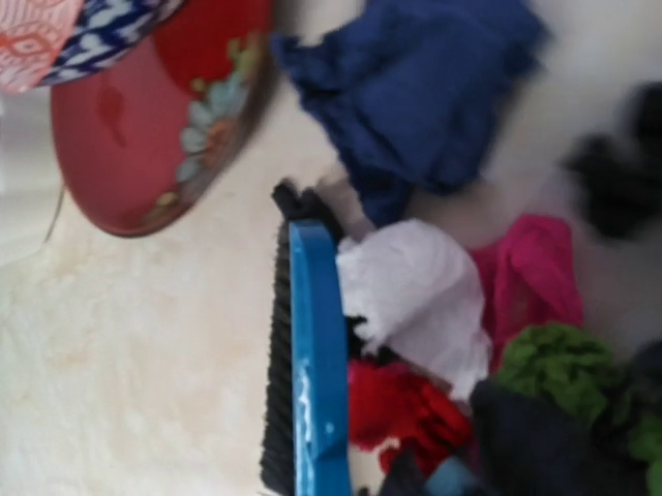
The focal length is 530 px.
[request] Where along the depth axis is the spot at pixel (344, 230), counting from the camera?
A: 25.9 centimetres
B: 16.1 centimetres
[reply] B
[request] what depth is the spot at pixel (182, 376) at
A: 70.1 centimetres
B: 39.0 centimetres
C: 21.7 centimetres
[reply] C
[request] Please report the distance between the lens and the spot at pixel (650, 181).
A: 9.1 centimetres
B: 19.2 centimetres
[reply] A
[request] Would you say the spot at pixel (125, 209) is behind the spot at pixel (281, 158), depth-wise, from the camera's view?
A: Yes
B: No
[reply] A
